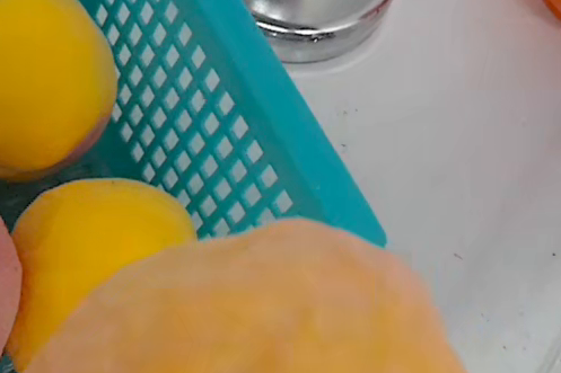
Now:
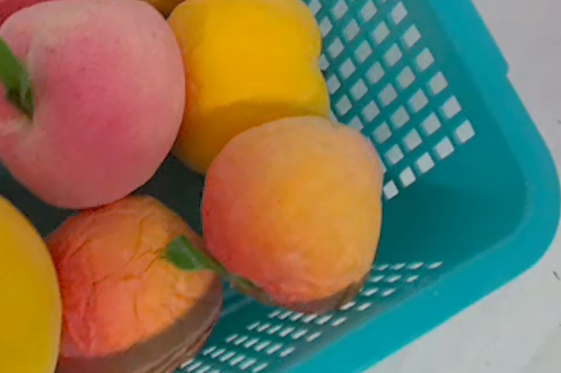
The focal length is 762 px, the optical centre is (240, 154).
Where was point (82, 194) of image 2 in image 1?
out of view
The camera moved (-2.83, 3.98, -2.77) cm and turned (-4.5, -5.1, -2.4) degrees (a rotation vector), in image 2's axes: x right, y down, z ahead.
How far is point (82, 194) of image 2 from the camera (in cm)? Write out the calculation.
In image 1: out of view, so can't triangulate
Estimated depth ≈ 26.3 cm
